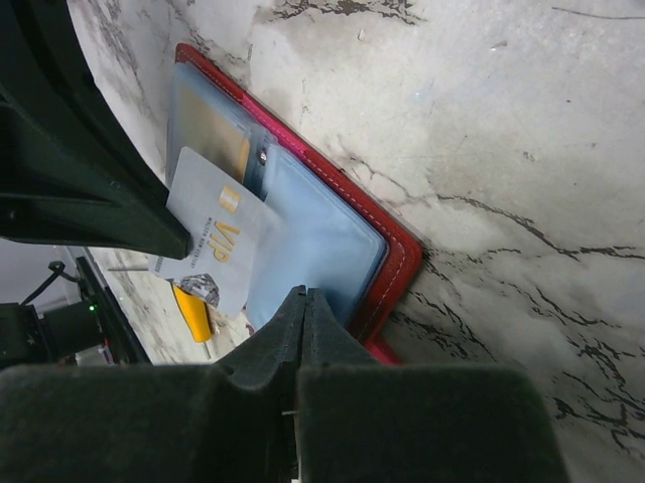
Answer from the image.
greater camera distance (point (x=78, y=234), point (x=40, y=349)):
Point (x=40, y=349)
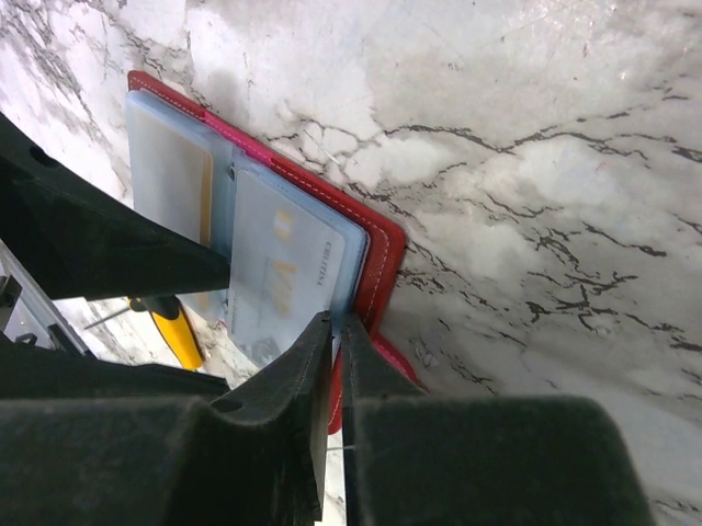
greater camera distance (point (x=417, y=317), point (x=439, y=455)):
Point (x=417, y=317)
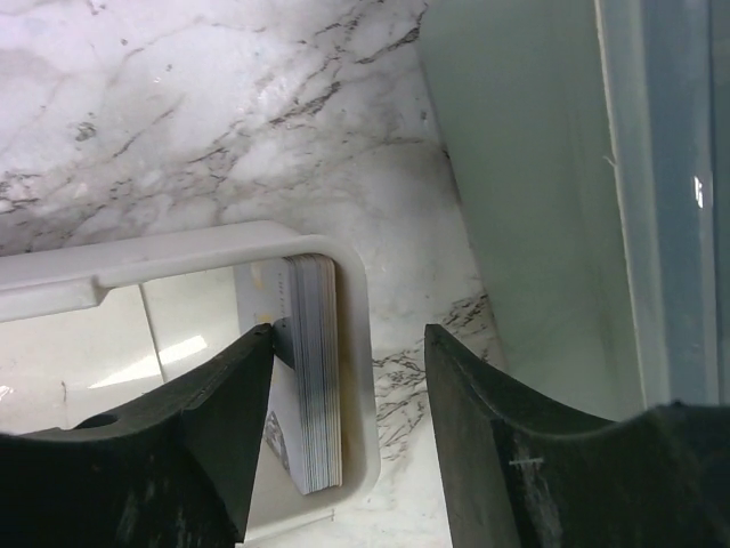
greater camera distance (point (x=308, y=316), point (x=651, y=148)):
Point (x=308, y=316)
